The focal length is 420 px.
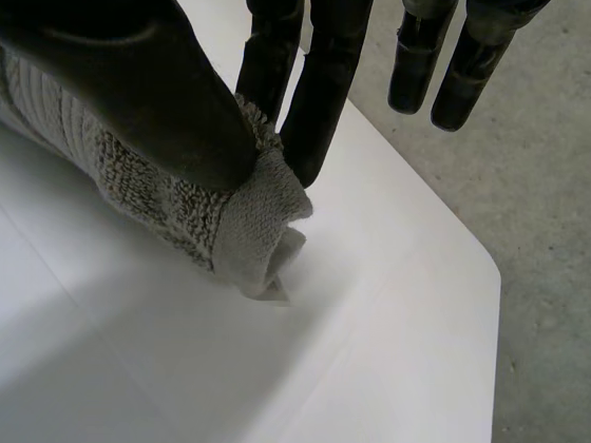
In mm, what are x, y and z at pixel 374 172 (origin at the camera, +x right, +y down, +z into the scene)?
(94, -59, 503)

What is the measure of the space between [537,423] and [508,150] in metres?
0.432

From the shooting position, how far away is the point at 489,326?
443 mm

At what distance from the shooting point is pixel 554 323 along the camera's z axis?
60.2cm

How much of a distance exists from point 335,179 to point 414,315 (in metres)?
0.153

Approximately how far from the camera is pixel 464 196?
1.997 feet

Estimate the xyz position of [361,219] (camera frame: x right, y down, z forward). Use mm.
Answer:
(63, -2, 399)

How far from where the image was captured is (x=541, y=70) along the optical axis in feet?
1.725

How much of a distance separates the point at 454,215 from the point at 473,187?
0.158ft

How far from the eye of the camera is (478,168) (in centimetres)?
59.0

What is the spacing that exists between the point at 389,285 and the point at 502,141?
0.341 metres

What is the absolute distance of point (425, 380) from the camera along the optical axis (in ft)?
0.993

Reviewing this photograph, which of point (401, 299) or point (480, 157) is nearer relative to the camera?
point (401, 299)

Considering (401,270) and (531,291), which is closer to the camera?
(401,270)

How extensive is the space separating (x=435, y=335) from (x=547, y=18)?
425 millimetres

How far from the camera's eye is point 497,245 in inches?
23.88

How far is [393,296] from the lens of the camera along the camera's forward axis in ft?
1.103

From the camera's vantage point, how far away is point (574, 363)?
605 millimetres

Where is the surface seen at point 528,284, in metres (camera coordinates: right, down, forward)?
(0.335, 0.090, 0.603)

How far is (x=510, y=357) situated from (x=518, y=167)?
296 mm

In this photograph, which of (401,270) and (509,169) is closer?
(401,270)
